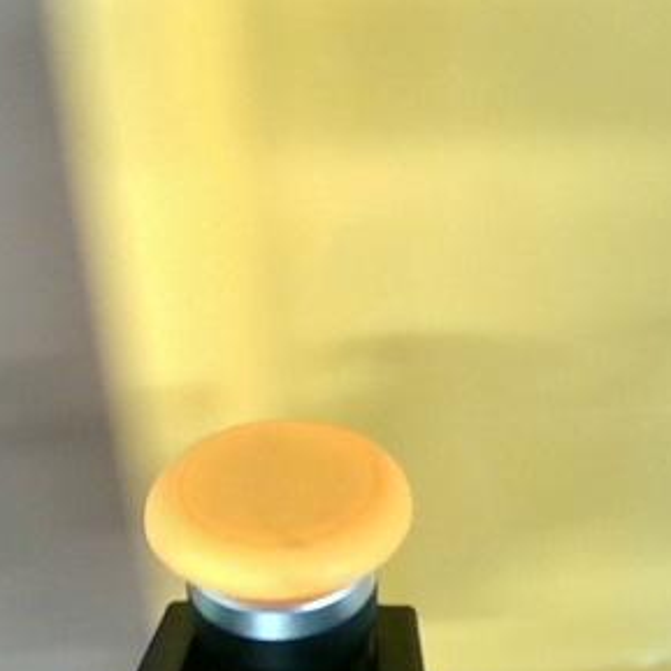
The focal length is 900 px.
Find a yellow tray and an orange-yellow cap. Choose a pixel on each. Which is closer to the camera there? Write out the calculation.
Yellow tray: pixel (607, 142), depth ≈ 18.5 cm
Orange-yellow cap: pixel (275, 514), depth ≈ 12.9 cm
Depths: 12.9 < 18.5
Closer: orange-yellow cap
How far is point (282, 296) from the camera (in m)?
0.191
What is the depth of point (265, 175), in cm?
17.8
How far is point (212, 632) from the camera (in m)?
0.132
